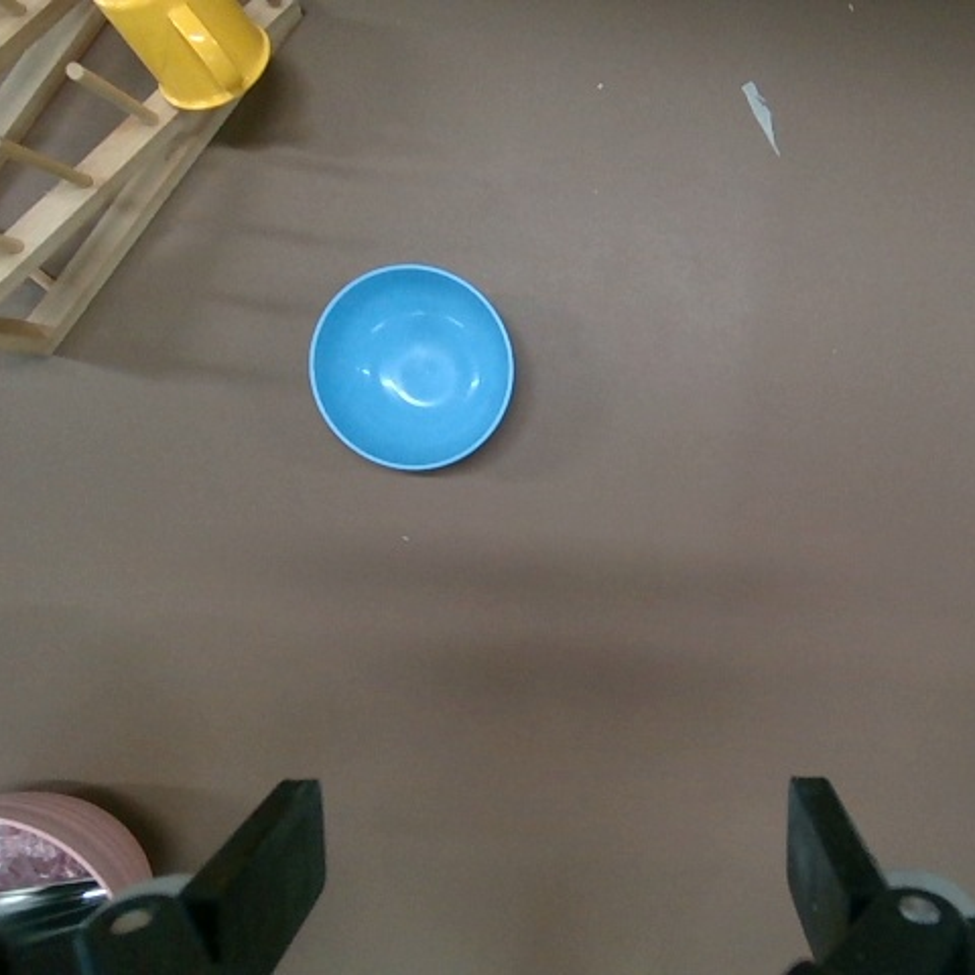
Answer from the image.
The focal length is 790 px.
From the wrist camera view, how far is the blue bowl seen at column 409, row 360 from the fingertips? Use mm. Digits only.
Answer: 440
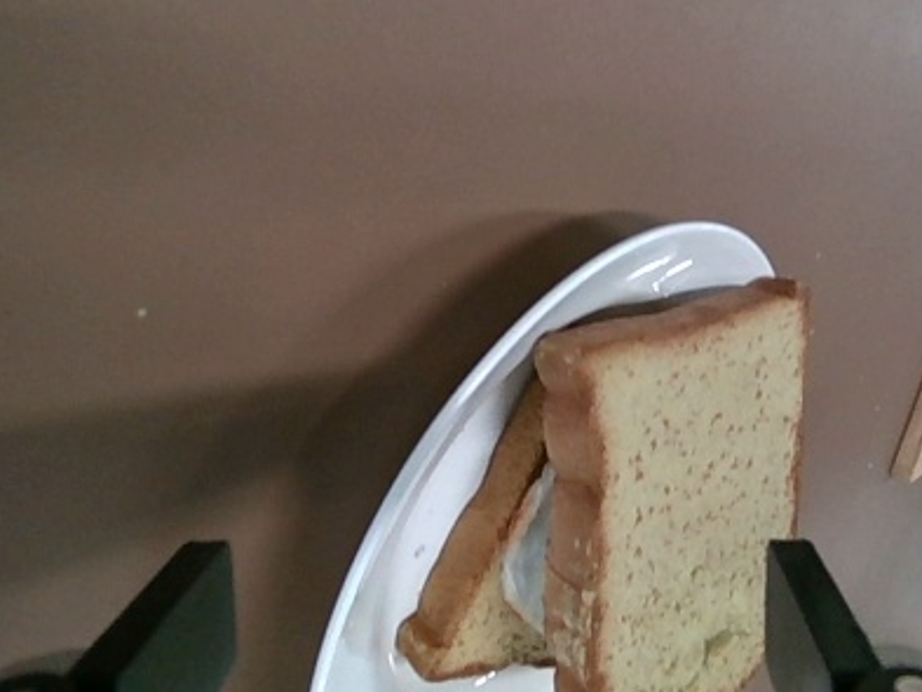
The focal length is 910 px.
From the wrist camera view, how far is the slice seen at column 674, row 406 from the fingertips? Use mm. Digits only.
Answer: 108
